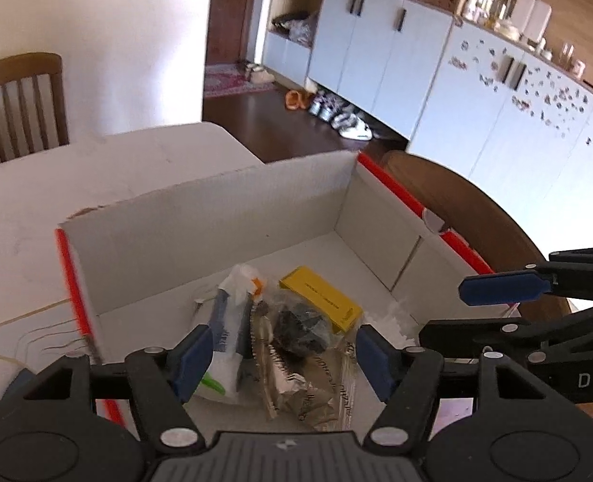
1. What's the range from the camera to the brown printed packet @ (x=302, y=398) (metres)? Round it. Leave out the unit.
0.2
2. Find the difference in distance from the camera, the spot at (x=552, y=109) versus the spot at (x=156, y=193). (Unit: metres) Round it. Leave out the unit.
1.0
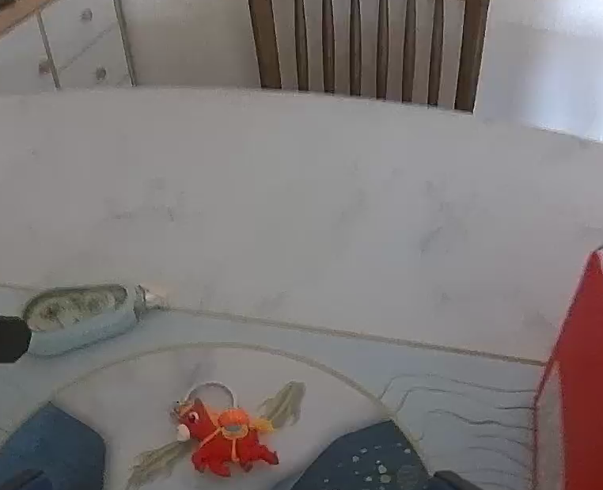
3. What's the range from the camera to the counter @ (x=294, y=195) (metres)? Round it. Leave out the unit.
0.4
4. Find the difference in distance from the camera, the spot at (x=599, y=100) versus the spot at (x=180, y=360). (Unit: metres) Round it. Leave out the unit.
0.8
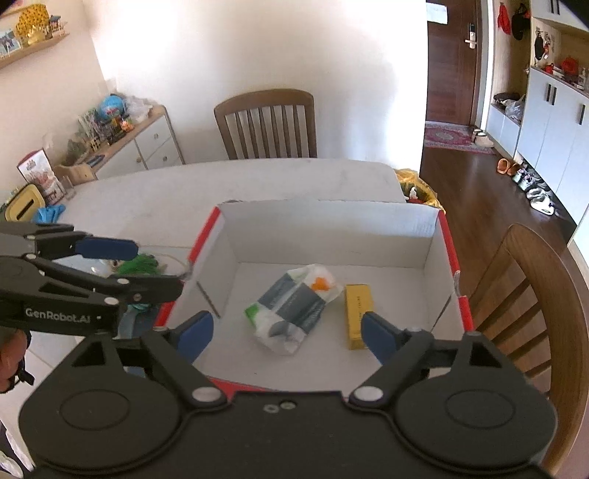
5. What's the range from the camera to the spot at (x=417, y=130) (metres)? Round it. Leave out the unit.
1.1
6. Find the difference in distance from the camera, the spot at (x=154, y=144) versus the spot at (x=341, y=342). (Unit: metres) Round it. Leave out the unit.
0.8
